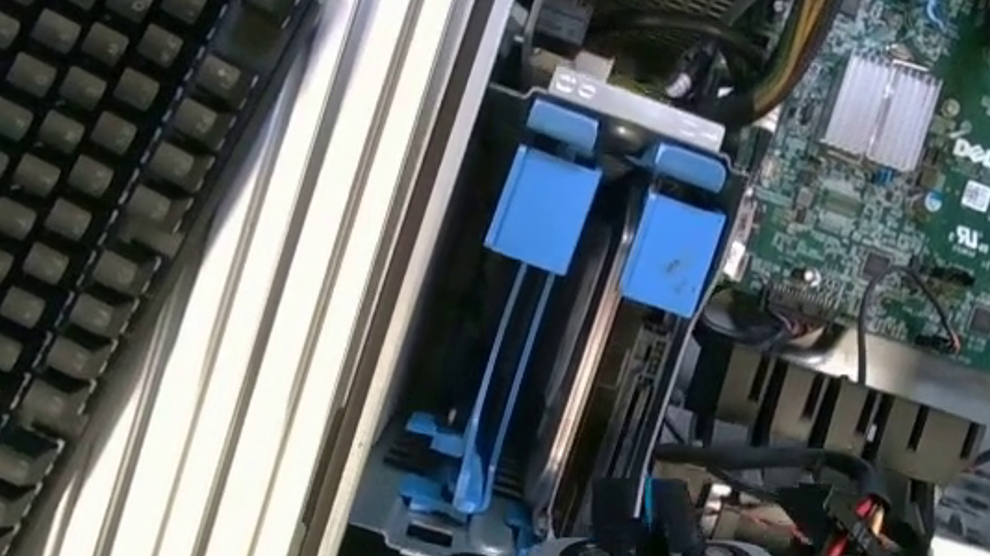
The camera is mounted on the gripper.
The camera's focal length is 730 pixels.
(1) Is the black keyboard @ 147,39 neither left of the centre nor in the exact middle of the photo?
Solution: No.
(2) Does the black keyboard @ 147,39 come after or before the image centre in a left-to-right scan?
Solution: Before.
